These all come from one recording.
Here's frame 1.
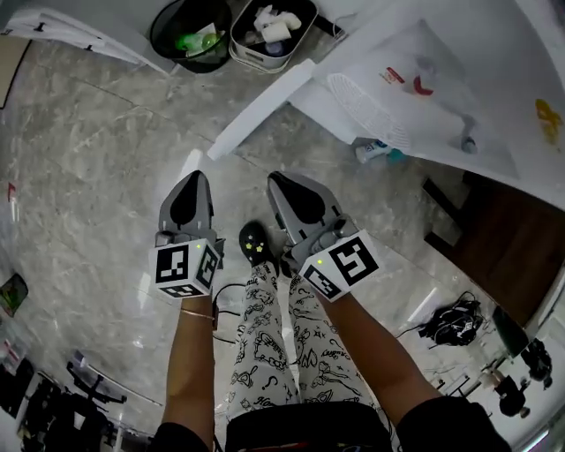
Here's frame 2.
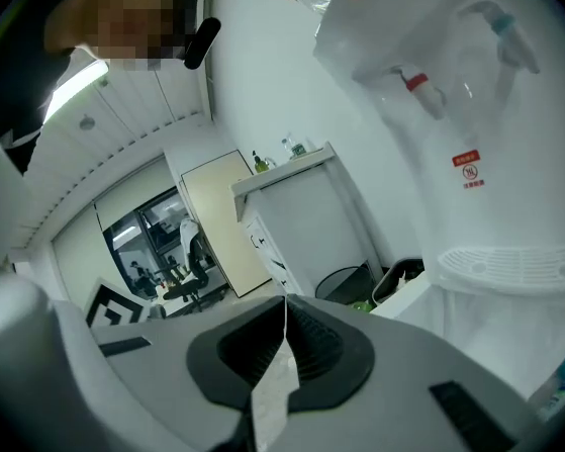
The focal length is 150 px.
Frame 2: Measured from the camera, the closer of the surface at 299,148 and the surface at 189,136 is the surface at 299,148.
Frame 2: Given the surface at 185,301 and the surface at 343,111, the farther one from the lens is the surface at 185,301.
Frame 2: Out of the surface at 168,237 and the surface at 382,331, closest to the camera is the surface at 382,331.
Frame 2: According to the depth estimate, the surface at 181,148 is 6.7 feet from the camera.
